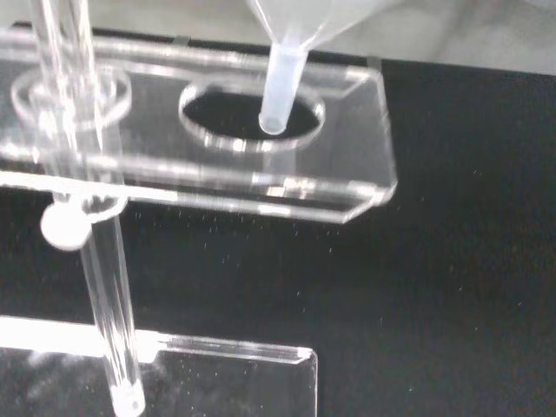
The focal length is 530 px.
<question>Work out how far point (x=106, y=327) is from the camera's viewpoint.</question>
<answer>0.231 m from the camera.</answer>
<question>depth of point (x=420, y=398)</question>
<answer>0.309 m, roughly.</answer>
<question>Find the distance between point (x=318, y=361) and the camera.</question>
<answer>I'd estimate 0.323 m.</answer>
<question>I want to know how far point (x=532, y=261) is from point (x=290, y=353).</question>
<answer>My estimate is 0.209 m.</answer>
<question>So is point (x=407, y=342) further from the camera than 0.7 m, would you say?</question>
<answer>no</answer>
